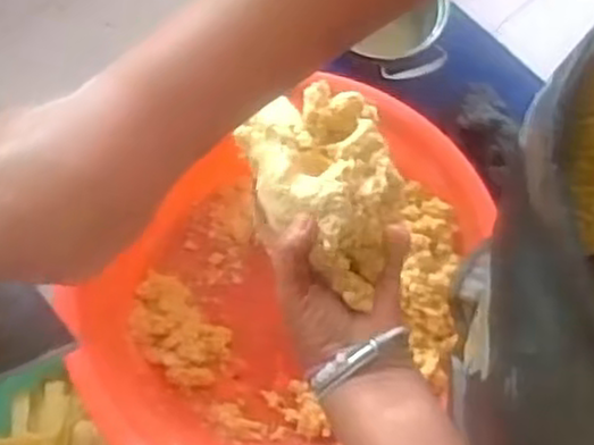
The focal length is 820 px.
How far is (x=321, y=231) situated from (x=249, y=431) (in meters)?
0.45

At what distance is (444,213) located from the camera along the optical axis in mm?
859

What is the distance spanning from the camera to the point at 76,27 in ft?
5.68

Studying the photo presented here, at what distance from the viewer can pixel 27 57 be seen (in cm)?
168.7

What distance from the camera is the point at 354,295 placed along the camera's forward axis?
0.53 m

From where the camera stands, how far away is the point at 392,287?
55.1cm

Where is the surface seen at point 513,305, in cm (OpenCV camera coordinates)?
(8.0, 3.0, 31.9)

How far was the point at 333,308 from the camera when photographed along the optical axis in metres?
0.53

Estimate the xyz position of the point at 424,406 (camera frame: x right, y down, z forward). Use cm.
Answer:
(7.2, 10.5, 49.7)

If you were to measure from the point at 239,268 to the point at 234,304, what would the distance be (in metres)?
0.04

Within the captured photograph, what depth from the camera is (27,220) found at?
319 mm

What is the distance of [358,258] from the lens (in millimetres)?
548

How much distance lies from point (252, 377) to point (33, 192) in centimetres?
65.4

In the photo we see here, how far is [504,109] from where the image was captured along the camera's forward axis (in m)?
1.01

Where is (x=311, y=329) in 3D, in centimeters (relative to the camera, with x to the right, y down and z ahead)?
(0.8, 6.5, 52.1)
